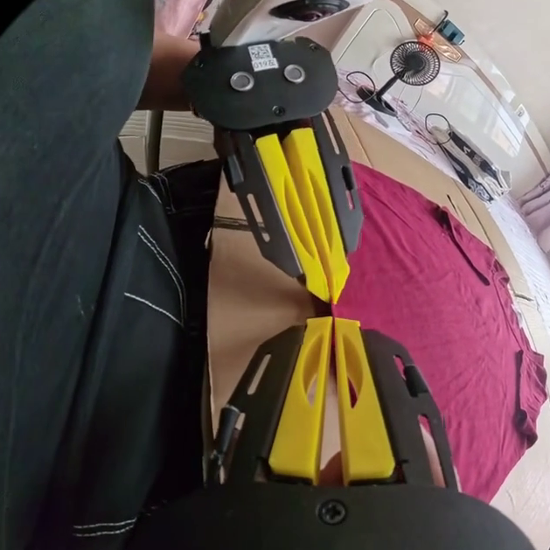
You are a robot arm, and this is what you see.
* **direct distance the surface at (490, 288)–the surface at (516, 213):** 2203 mm
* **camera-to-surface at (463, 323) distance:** 388 mm
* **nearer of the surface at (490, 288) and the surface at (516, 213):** the surface at (490, 288)
